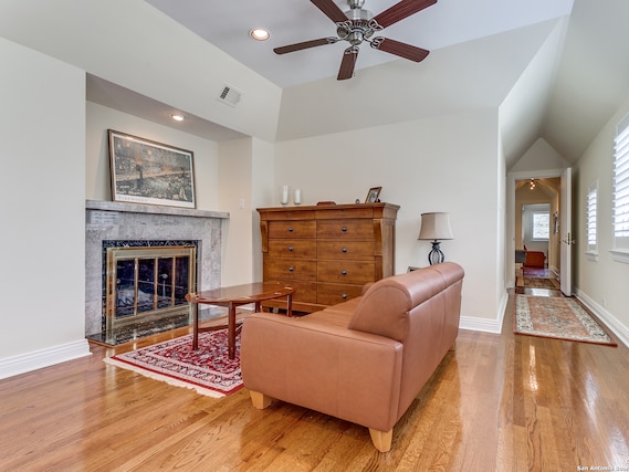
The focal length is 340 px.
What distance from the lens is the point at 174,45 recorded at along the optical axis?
117 inches

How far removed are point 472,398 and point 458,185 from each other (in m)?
2.33

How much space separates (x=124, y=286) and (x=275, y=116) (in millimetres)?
2672

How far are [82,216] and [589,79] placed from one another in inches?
199

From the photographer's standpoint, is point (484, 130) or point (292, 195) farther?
point (292, 195)

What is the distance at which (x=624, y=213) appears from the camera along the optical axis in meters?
3.31

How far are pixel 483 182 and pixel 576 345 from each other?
1.75 metres

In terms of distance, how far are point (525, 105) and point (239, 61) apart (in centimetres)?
329

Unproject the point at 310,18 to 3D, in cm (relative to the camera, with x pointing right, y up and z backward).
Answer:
(-4, 176, -277)

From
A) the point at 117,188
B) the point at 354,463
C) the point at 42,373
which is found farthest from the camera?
the point at 117,188

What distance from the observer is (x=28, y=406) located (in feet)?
6.44

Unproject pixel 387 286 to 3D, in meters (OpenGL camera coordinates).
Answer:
(0.32, -0.23, -1.52)

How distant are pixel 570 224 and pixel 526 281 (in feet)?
7.93

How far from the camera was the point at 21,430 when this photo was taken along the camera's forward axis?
67.6 inches

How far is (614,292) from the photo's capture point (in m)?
3.69

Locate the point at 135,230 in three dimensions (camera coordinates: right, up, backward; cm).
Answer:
(-188, 6, -361)

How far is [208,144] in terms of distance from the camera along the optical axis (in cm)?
462

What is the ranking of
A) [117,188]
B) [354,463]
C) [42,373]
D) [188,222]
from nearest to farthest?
[354,463] → [42,373] → [117,188] → [188,222]

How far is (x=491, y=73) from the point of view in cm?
320

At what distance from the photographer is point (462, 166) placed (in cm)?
368

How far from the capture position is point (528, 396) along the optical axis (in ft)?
6.86

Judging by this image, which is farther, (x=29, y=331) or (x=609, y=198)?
(x=609, y=198)
